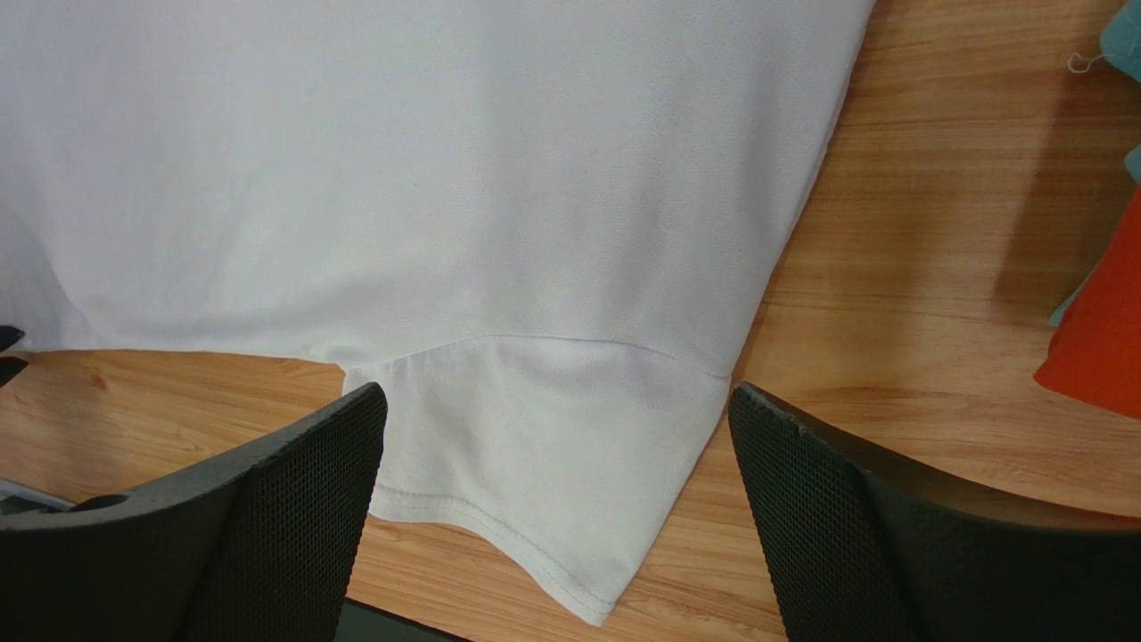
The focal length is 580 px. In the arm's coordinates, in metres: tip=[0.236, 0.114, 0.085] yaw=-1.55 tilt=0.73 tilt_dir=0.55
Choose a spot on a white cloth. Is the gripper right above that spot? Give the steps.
White cloth: pixel (457, 197)
Spot straight below the gripper: (645, 316)
Error right in the image ≈ -0.080 m
Error up in the image ≈ 0.043 m
Image right, in the arm's axes = (cos(yaw), sin(yaw)) = (cos(-1.55), sin(-1.55)) = (0.021, -1.000)
Image up, in the arm's axes = (-sin(yaw), cos(yaw)) = (1.000, 0.021)
Move = error right · image right + error up · image up = -0.080 · (0.021, -1.000) + 0.043 · (1.000, 0.021) = (0.041, 0.081) m
Goal = tip + move = (0.236, 0.114) + (0.041, 0.081) = (0.277, 0.195) m
Distance to move = √(0.041² + 0.081²) = 0.091 m
Lined up (within 0.02 m)? 0.091 ≥ 0.02, so no
